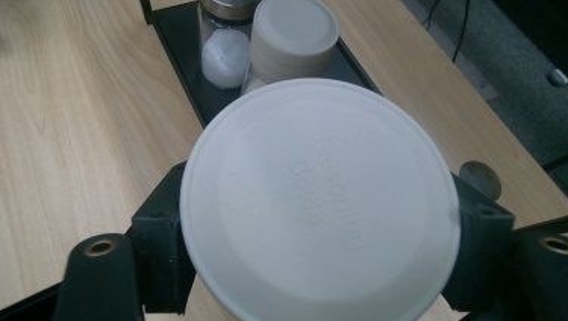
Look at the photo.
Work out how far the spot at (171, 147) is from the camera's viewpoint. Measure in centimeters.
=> 33.6
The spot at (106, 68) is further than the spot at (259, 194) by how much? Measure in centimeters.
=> 28.4
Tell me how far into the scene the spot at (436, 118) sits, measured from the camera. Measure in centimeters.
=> 41.7
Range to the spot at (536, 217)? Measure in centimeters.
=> 38.3
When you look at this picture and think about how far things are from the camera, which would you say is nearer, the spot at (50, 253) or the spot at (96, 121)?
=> spot at (50, 253)
